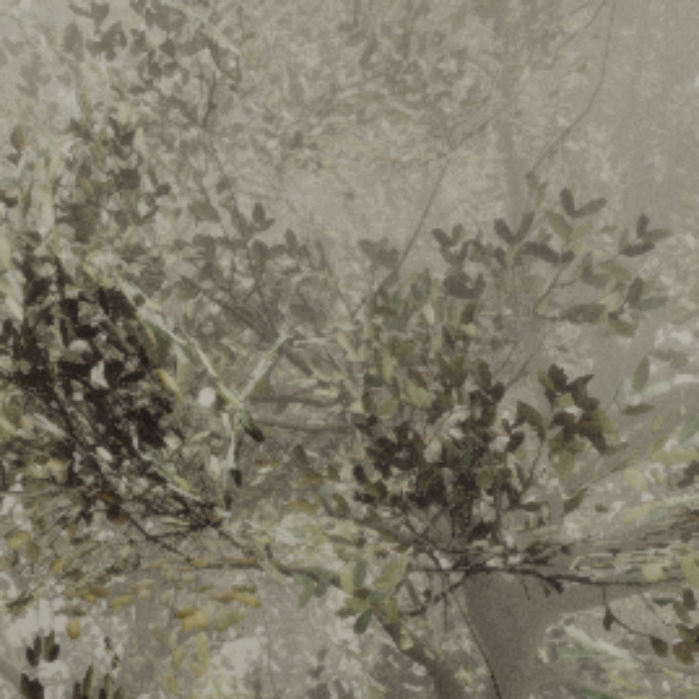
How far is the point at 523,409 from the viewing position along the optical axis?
14.3 ft

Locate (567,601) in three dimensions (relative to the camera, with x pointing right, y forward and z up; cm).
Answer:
(176, 733, -215)

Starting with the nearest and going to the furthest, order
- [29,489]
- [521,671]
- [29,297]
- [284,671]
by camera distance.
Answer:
[29,297]
[29,489]
[521,671]
[284,671]

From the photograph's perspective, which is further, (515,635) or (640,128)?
(640,128)

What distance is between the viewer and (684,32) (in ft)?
32.0

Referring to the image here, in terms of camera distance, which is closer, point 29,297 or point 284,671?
point 29,297

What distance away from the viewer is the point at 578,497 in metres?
4.34

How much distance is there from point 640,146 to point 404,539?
549 cm

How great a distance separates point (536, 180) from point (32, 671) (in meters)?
11.9

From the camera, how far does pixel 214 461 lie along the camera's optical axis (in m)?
3.37

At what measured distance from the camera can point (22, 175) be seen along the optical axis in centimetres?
356

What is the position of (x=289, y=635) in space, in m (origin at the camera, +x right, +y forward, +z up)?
(-1.05, 13.56, -4.79)

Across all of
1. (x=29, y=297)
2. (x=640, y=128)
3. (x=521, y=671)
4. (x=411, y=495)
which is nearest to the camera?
(x=29, y=297)

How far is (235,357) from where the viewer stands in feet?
18.9

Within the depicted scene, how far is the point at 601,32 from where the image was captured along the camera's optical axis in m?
9.64

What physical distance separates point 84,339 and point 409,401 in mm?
1956

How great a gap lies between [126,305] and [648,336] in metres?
7.05

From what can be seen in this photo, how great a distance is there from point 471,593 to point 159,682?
16.3 ft

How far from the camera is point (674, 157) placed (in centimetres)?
944

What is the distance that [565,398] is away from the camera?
4328mm

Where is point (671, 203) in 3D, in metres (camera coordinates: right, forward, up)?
(3.10, 9.30, 1.40)

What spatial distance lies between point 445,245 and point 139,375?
9.46 feet
